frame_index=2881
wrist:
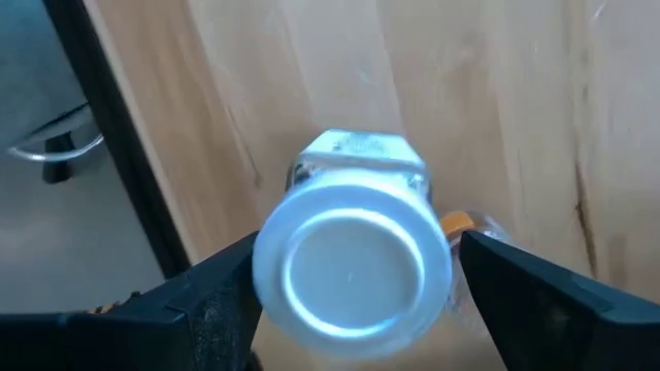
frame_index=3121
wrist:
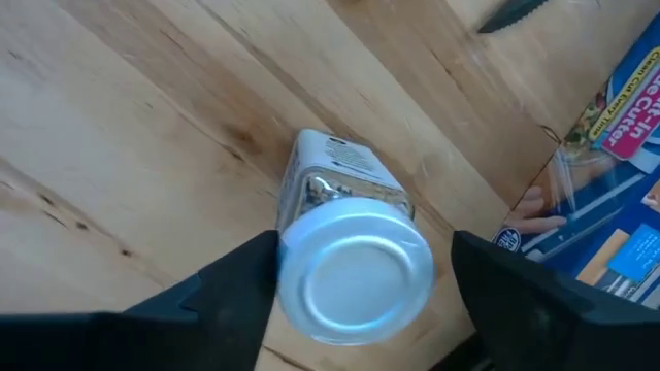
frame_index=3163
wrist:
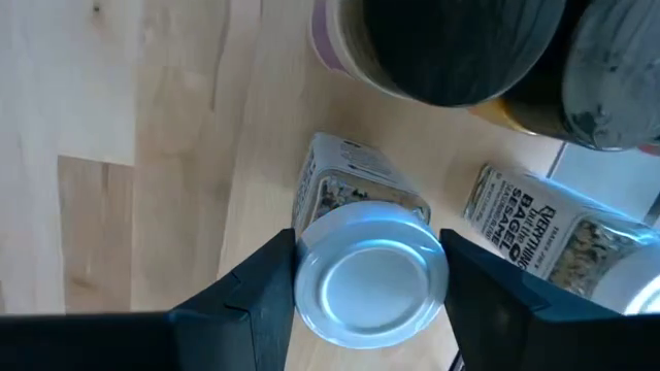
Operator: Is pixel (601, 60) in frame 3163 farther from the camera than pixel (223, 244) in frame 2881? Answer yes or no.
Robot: No
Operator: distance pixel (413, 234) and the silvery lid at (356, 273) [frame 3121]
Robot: ~2 centimetres
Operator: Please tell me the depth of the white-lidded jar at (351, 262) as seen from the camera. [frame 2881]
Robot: ~8 centimetres
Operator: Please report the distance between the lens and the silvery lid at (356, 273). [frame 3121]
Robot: ~9 centimetres
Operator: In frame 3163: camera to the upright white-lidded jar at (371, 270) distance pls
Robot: ~9 centimetres
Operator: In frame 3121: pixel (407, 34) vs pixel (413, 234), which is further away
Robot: Pixel (407, 34)
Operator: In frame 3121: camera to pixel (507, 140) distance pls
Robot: ~20 centimetres
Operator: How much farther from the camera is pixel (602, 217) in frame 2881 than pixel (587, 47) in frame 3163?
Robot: 10 centimetres
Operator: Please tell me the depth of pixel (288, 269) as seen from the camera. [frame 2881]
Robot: ~8 centimetres
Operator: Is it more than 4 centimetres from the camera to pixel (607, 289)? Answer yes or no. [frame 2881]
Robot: Yes
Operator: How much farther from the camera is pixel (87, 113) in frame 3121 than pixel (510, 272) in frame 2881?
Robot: 9 centimetres
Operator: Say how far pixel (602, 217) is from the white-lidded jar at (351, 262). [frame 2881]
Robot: ~17 centimetres
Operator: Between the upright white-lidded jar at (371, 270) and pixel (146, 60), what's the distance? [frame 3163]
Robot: ~19 centimetres
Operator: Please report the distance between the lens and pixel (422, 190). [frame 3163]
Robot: ~21 centimetres
